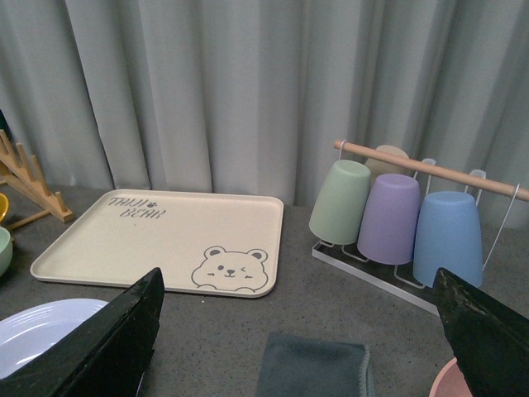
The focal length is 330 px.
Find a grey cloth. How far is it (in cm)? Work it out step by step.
Position in the image: (300, 365)
Opposite edges: (262, 364), (369, 364)
Size in pixels = 369 - 262 = 107 px
Physical size ≈ 11.8 cm
Depth = focal length × physical size / size in pixels = 330 × 11.8 / 107 = 36.4 cm
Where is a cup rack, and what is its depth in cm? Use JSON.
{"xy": [345, 258], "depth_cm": 52.7}
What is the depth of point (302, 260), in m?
0.535
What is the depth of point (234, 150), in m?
0.653
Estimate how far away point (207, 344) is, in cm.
39.9
